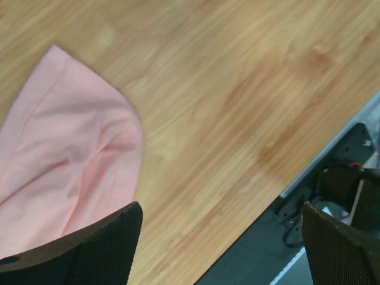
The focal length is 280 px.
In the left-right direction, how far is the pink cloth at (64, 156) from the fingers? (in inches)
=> Left: 6 in
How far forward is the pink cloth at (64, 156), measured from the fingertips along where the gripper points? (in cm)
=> 11 cm
